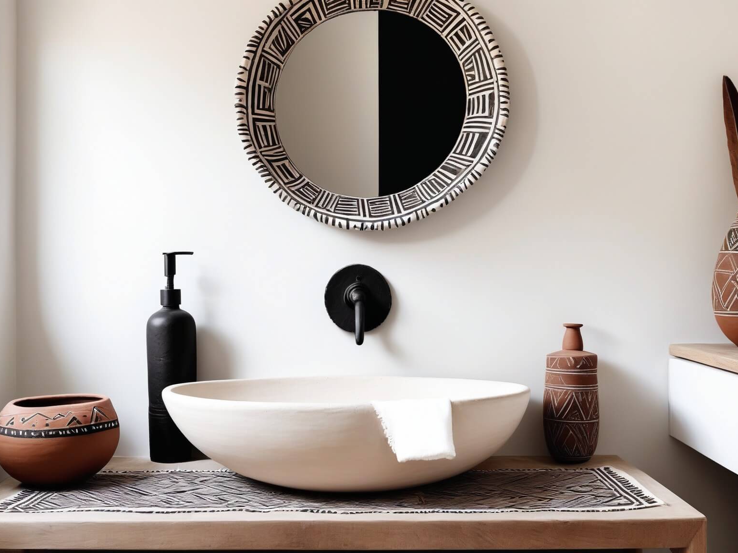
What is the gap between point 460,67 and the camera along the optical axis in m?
1.47

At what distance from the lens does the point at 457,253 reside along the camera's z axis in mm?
1487

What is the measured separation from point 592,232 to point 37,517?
120 cm

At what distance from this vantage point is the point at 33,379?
1512mm

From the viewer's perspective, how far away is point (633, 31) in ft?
4.85

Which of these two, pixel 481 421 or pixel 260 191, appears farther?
pixel 260 191

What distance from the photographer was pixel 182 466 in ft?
4.57

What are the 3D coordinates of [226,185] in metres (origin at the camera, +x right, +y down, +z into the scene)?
(-0.32, -0.20, 1.50)

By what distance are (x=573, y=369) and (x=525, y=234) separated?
0.32 meters

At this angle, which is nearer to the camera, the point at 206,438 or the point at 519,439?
the point at 206,438

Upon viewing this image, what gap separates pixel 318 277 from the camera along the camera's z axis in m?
1.50

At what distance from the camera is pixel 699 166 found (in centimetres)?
148

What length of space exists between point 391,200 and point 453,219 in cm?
15

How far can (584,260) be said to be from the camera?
1.48m

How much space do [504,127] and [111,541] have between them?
1081mm

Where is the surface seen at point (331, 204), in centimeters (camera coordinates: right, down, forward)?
(-8, -16, 147)

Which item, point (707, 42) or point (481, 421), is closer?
point (481, 421)

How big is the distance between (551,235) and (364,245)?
42 cm

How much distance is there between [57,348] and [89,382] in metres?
0.10

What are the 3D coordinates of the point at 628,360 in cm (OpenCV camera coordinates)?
(58, 19, 148)

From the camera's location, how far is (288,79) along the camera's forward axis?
58.3 inches
